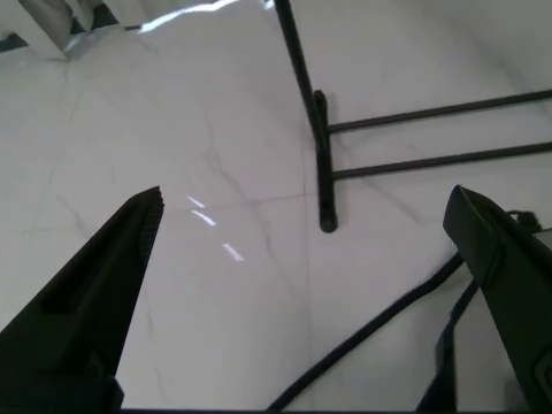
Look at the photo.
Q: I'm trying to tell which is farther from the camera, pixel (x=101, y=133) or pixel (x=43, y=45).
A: pixel (x=43, y=45)
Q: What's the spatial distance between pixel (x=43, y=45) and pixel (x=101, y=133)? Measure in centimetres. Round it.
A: approx. 52 centimeters
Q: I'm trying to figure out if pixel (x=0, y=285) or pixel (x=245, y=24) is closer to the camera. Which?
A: pixel (x=0, y=285)
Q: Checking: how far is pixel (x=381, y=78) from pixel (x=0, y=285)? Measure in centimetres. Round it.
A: approx. 118 centimeters
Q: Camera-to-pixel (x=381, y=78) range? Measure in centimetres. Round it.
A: approx. 102 centimeters
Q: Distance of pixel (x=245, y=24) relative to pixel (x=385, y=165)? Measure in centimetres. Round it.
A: approx. 73 centimeters
